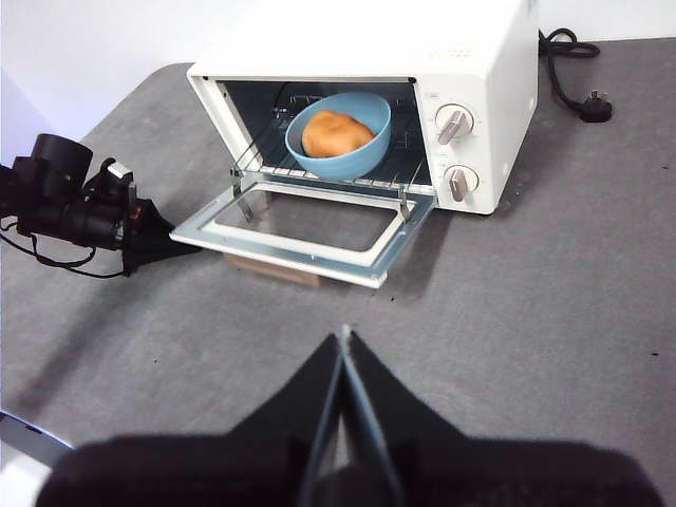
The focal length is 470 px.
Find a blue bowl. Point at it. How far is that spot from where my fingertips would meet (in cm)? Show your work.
Where the fingertips would meet: at (345, 343), depth: about 13.4 cm
Blue bowl: at (346, 167), depth: about 50.5 cm
Ahead = object depth - fingertip depth = 50.5 - 13.4 = 37.1 cm
Right of the fingertips: about 0.1 cm
Down from the fingertips: about -11.6 cm
Straight-line distance = sqrt(ahead^2 + right^2 + down^2) = sqrt(37.1^2 + 0.1^2 + (-11.6)^2) = 38.9 cm
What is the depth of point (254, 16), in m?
0.622
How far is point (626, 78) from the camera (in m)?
0.663
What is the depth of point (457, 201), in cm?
51.7
